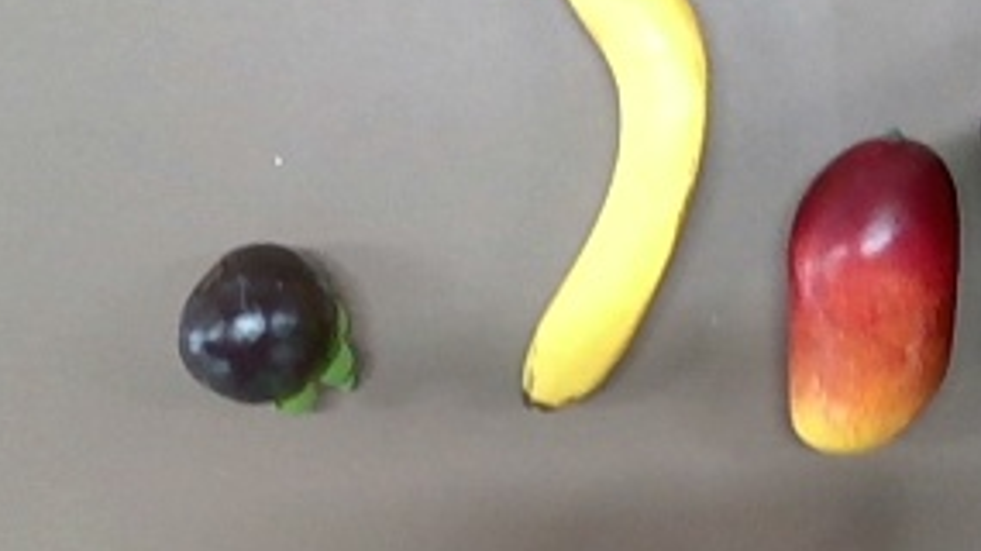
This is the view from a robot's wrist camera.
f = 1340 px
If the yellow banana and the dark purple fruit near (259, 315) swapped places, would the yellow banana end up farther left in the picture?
yes
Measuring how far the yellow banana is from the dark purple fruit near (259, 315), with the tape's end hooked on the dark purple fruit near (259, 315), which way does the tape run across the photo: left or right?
right
